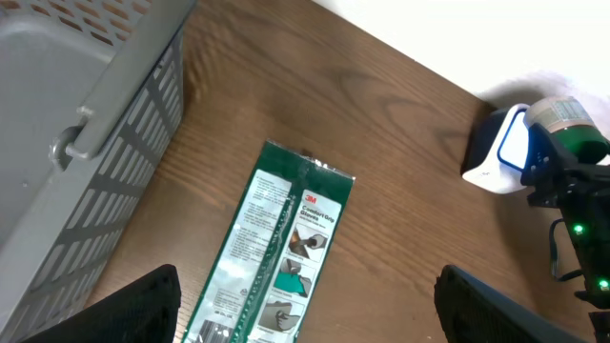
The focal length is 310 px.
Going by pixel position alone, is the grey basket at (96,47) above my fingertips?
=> yes
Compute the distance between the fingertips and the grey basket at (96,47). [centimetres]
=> 41.5
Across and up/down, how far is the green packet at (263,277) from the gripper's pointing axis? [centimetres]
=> left 5.5, down 22.4
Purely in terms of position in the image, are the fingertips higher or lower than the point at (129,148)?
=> lower
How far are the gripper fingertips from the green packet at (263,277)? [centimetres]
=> 32.2
